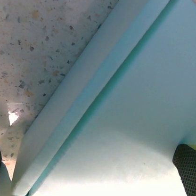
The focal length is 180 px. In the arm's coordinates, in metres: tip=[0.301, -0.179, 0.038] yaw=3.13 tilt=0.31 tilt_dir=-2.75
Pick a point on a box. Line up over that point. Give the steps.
Box: pixel (137, 104)
Going straight down, the gripper lands at: (88, 152)
Error right in the image ≈ 0.020 m
Error up in the image ≈ 0.029 m
Image right, in the arm's axes = (cos(yaw), sin(yaw)) = (cos(3.13), sin(3.13)) = (-1.000, 0.012)
Image up, in the arm's axes = (-sin(yaw), cos(yaw)) = (-0.012, -1.000)
Move = error right × image right + error up × image up = 0.020 × (-1.000, 0.012) + 0.029 × (-0.012, -1.000) = (-0.020, -0.029) m
New position = tip + move = (0.301, -0.179) + (-0.020, -0.029) = (0.281, -0.208) m
Length of the move = √((-0.020)² + (-0.029)²) = 0.035 m
Lined up to begin with (within 0.02 m)? 0.035 ≥ 0.02, so no
